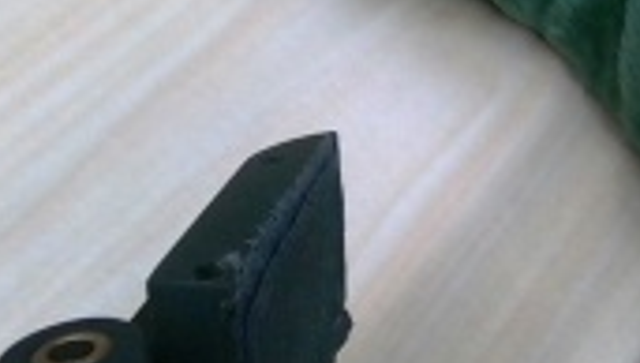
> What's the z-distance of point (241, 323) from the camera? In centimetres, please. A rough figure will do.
The camera is 7 centimetres from point (241, 323).
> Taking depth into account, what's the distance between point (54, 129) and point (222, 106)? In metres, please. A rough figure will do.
Roughly 0.04 metres.
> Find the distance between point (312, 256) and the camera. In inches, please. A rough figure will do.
4 inches from the camera.
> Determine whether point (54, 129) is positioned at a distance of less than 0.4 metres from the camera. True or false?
True
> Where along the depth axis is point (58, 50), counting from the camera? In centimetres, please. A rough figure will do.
It's about 20 centimetres away.
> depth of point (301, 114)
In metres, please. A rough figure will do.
I'd estimate 0.19 metres.
